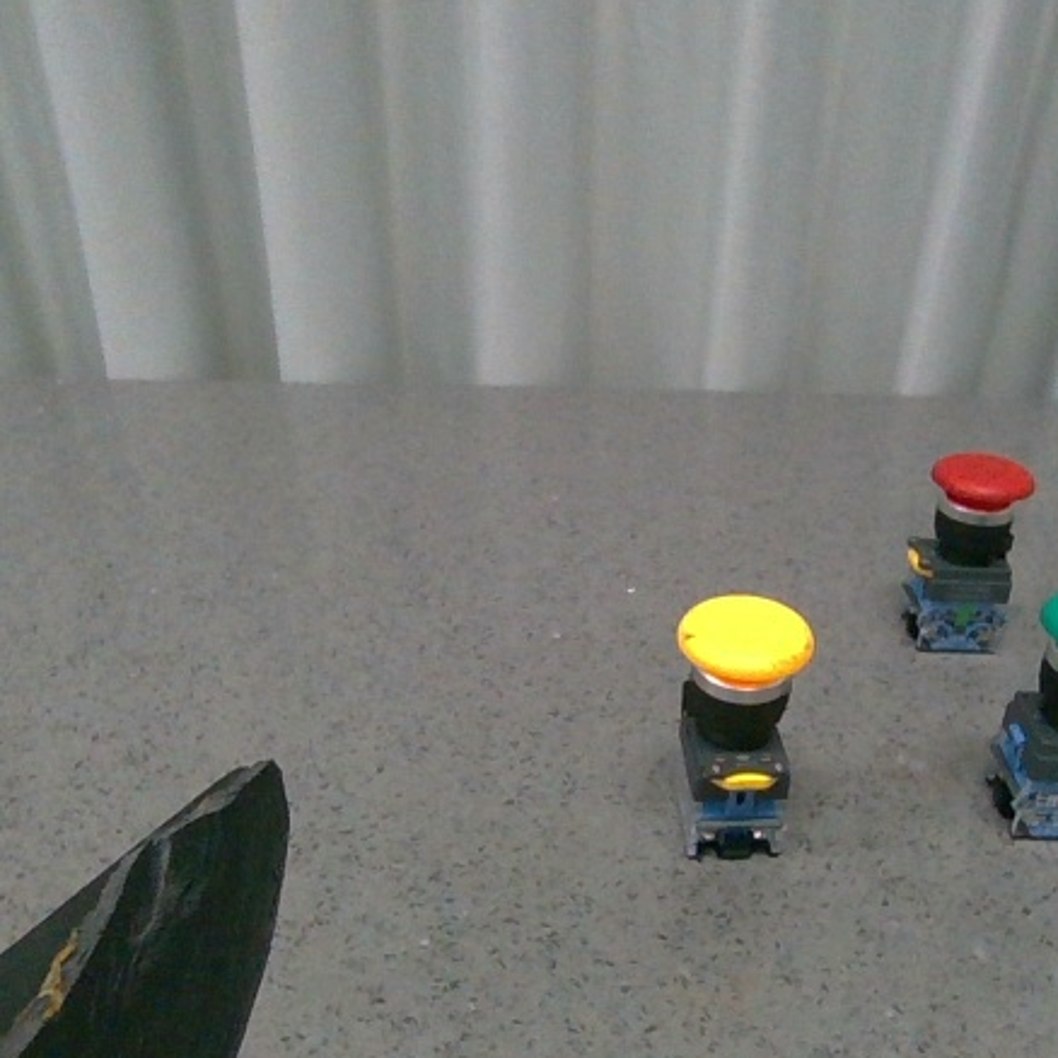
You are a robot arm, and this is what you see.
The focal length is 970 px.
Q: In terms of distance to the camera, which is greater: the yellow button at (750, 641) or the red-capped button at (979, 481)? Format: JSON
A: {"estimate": "red-capped button"}
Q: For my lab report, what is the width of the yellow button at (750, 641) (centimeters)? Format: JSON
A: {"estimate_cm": 3.8}
